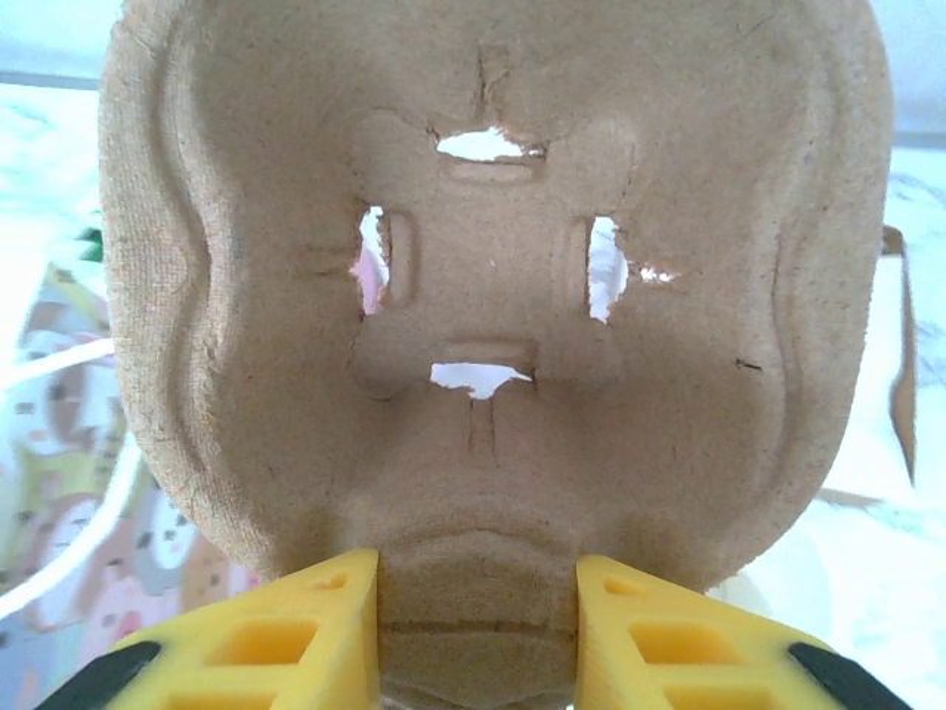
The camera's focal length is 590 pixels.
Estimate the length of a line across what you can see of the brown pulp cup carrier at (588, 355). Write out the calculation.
True size: about 10.4 cm
Endpoints: (118, 355), (861, 355)
Size in the image = 861 - 118 = 743 px
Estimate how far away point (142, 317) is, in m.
0.079
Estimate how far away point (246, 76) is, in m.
0.082
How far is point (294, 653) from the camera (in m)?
0.072
